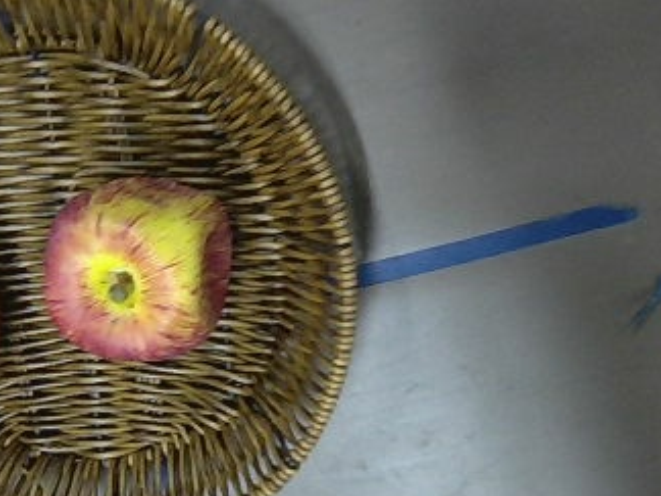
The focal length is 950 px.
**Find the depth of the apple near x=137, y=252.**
~13.0 inches.

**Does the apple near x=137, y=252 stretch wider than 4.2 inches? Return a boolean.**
False

